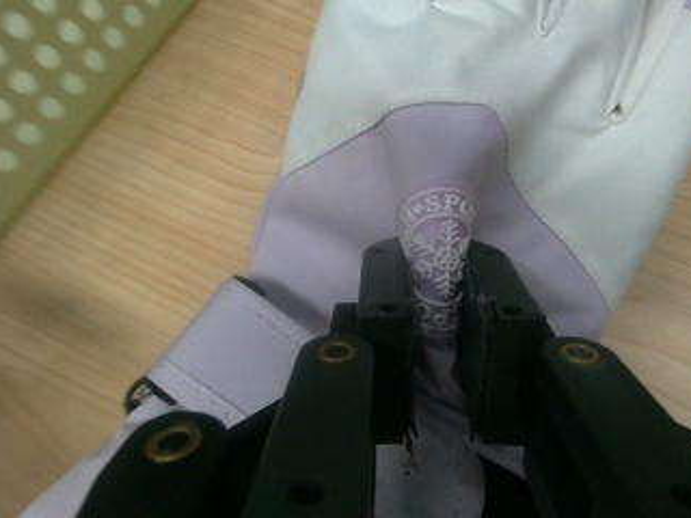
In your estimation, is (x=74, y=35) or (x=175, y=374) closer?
(x=175, y=374)

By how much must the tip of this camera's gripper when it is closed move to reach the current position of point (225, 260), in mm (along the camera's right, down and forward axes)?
(-67, -6, 85)

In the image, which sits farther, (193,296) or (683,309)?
(193,296)

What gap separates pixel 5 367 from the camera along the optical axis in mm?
196

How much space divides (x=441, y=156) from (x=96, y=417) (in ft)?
0.537

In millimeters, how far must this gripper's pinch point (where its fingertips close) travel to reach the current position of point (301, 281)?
28

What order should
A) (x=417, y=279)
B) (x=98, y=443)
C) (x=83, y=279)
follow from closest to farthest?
1. (x=417, y=279)
2. (x=98, y=443)
3. (x=83, y=279)

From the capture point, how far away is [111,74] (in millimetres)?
236

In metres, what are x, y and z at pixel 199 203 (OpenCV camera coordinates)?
(-0.063, -0.024, 0.210)

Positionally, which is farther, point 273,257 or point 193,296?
point 193,296

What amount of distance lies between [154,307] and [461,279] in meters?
0.144

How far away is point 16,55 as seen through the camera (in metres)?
0.197

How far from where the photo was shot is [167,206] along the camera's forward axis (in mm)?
213

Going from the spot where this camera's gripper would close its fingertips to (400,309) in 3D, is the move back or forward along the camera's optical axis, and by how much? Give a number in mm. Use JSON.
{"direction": "back", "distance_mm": 36}

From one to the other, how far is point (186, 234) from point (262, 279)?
100mm

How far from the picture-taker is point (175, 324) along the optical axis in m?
0.190

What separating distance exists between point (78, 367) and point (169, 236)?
61 mm

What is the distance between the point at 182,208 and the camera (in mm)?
211

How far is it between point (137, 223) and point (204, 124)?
0.056m

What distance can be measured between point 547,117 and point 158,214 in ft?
0.562

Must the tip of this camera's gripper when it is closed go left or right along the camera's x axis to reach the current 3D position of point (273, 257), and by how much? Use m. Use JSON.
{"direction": "left", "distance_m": 0.035}

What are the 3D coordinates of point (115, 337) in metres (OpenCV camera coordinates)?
(-0.090, 0.031, 0.192)

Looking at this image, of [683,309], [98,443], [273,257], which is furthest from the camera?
[98,443]

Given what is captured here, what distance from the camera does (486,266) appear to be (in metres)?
0.088

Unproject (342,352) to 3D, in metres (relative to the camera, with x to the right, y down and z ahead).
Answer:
(0.000, 0.014, 0.071)

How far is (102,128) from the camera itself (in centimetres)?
23.8

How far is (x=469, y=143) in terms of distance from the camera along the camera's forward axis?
3.45 inches
